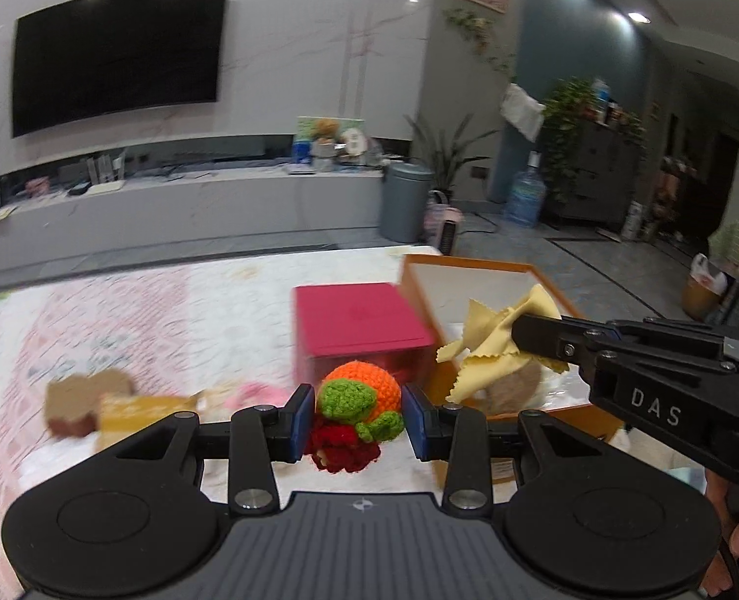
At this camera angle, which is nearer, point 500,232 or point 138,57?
point 138,57

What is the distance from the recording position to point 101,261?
55.41 inches

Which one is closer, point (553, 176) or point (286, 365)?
point (286, 365)

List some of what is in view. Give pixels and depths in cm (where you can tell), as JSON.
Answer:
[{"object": "red box", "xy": [357, 321], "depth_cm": 34.3}, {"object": "counter", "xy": [165, 311], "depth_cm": 49.9}, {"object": "orange box", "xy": [479, 282], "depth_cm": 52.1}, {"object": "crochet orange toy", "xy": [359, 402], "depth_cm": 13.1}, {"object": "yellow cloth", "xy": [501, 341]}]

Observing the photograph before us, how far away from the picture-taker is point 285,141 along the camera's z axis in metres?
1.842

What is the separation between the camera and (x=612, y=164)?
246.1 centimetres

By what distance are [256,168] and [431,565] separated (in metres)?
1.988

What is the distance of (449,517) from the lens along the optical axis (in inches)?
2.25

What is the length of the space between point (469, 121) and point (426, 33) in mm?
666

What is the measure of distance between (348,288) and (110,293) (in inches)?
17.24

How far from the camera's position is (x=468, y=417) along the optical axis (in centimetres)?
9.8

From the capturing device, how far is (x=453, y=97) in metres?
2.029

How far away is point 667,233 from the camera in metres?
3.478

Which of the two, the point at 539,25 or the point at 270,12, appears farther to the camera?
the point at 539,25

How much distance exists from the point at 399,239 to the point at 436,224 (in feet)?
0.698

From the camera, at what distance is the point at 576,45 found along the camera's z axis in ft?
6.784

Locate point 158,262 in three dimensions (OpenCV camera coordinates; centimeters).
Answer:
(-95.1, -17.2, 145.7)

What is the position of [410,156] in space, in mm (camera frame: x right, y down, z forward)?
(260, -895, 2159)
